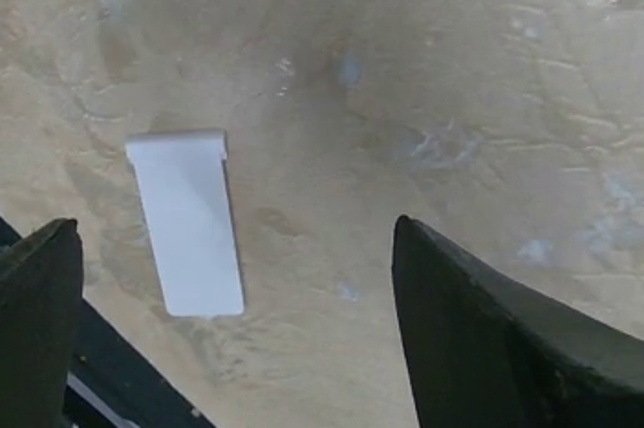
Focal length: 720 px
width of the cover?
Approximately 1.0 inches.
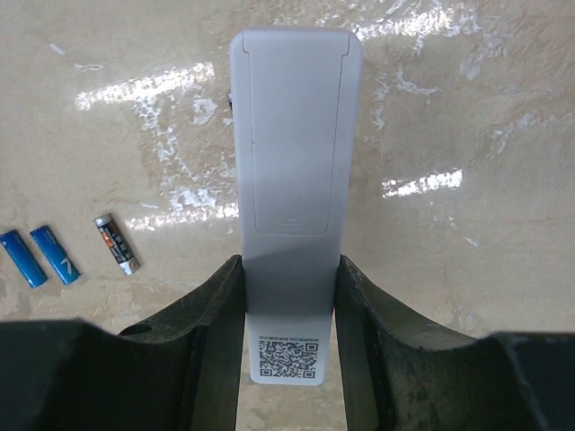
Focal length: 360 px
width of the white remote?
Approximately 1.4 inches.
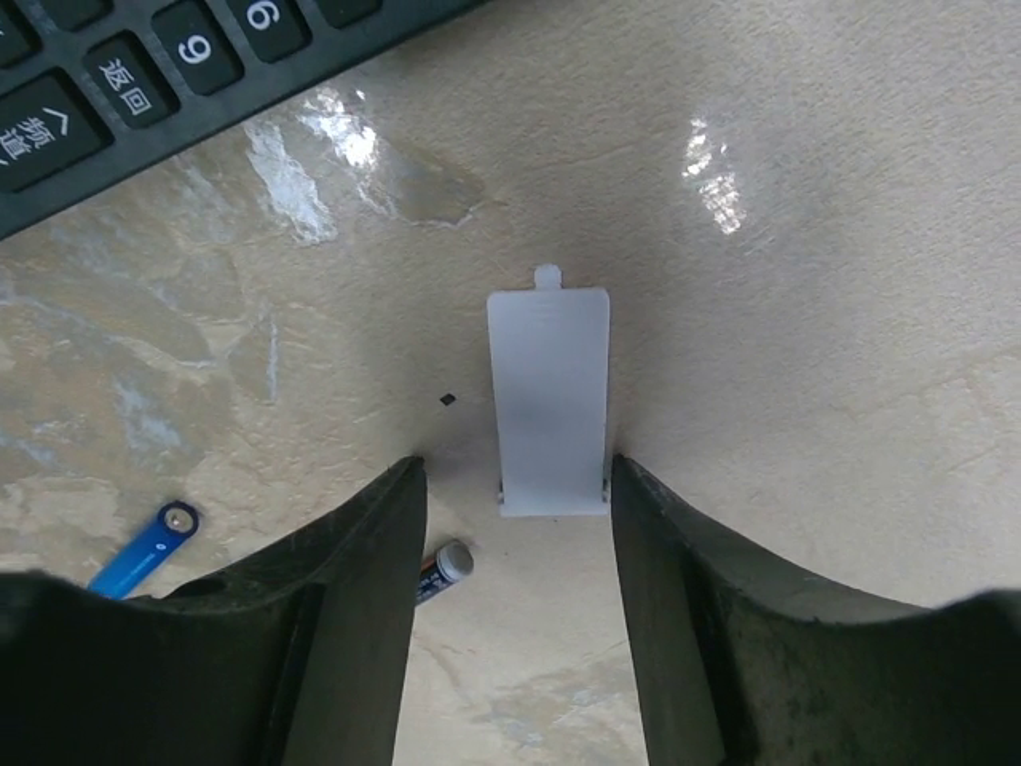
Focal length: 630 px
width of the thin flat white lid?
Approximately 1.0 inches.
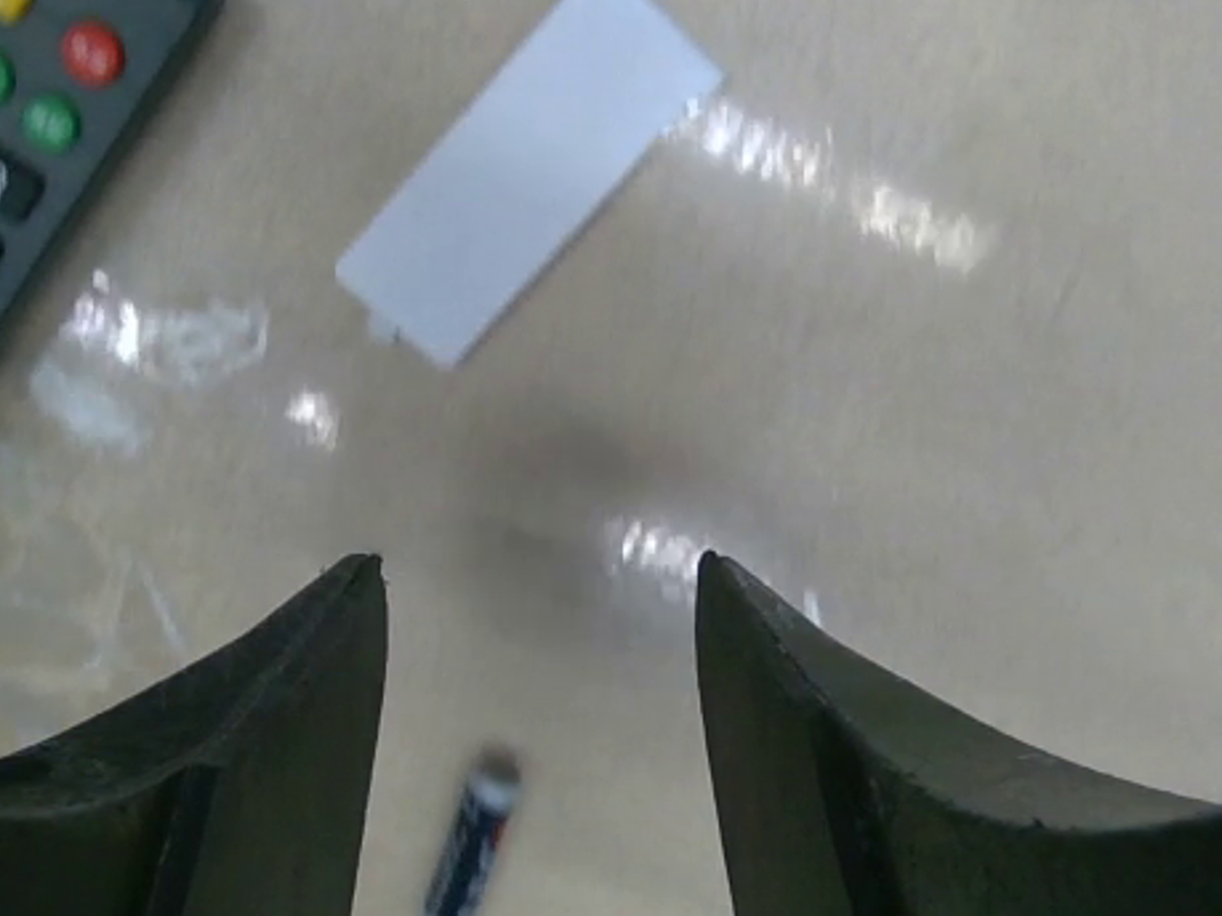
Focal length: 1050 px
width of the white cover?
Approximately 1.0 inches.
